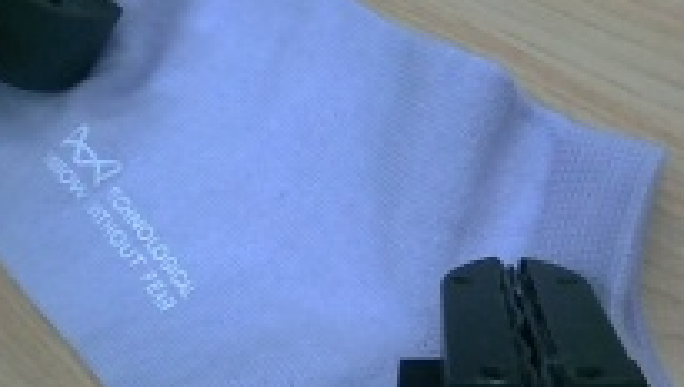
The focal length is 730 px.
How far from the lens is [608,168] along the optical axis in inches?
4.11

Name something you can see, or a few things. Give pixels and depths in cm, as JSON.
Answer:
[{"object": "sock", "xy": [291, 191], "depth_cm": 11.9}]

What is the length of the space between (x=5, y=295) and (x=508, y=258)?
9.5 centimetres

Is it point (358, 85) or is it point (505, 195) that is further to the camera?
point (358, 85)

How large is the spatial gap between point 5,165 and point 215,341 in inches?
3.02

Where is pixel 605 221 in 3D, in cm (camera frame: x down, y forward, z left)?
(0.4, 9.9, -3.8)

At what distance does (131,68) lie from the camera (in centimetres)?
16.1

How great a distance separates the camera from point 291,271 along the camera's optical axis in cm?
10.7

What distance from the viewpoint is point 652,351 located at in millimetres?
105

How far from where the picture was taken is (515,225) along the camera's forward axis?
0.329 feet

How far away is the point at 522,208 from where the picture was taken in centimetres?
10.2

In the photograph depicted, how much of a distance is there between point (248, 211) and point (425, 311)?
0.036 metres

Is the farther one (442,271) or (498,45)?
(498,45)

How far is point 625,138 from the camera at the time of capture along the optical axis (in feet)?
0.381

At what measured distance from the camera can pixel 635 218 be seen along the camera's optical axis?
0.108 m

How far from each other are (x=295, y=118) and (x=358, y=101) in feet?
0.041

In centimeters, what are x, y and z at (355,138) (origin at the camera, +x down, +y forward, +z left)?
(-0.9, 13.1, -0.3)
